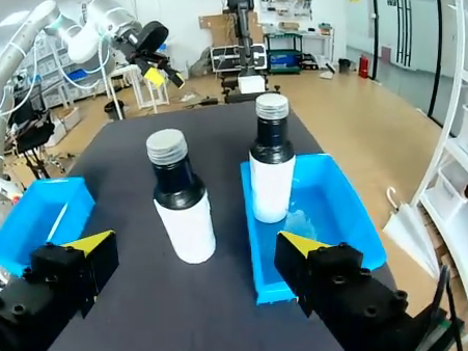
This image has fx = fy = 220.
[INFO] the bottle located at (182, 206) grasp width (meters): 0.062
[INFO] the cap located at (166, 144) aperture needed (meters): 0.039
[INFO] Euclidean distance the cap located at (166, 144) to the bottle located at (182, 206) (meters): 0.070
